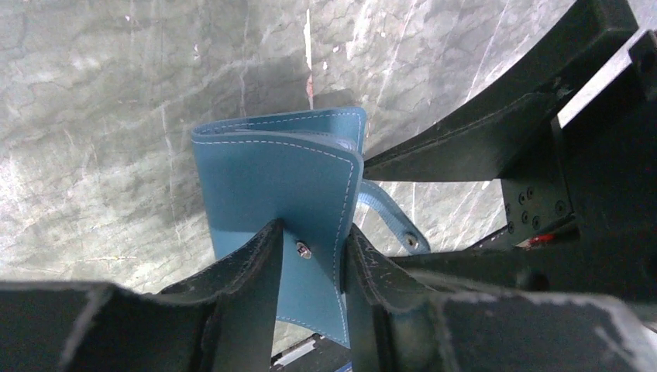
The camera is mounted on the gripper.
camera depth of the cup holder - no cup holder in view
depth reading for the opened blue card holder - 13.2 centimetres
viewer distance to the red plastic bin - not in the image
